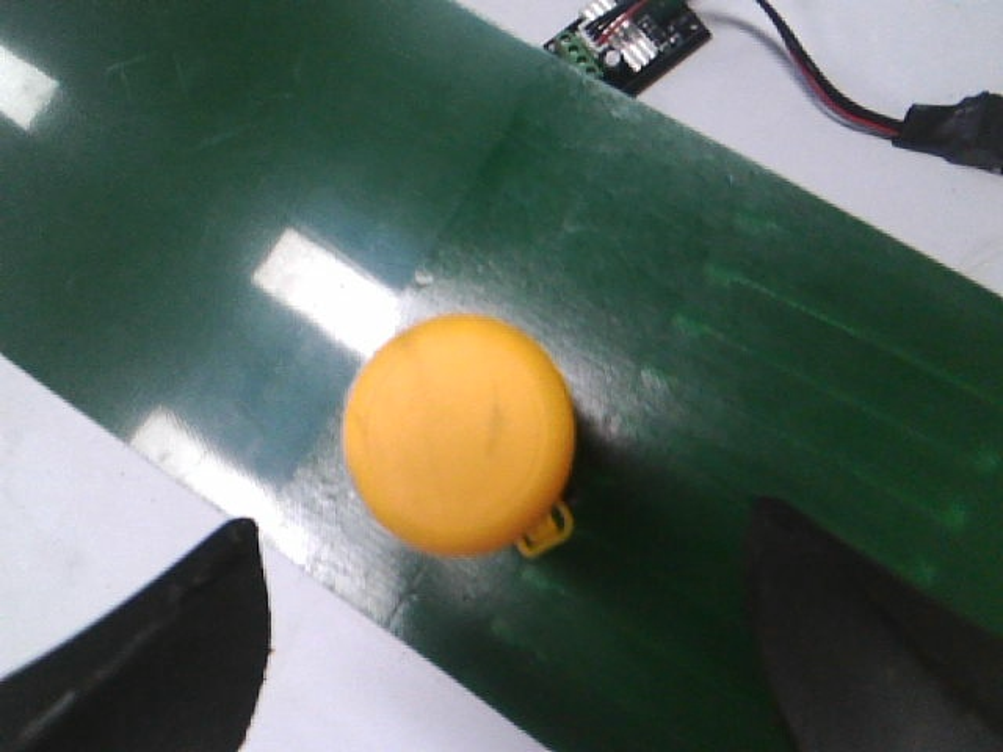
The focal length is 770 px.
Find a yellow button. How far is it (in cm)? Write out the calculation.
Location: (458, 414)
Edges: (459, 315), (459, 553)
Size in pixels = 553 − 315 = 238 px
True size ≈ 4.0 cm
Distance = focal length × true size / size in pixels = 770 × 4.0 / 238 = 12.9 cm
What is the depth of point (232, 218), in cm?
21.1
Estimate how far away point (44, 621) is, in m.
0.274
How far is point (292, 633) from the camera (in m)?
0.263
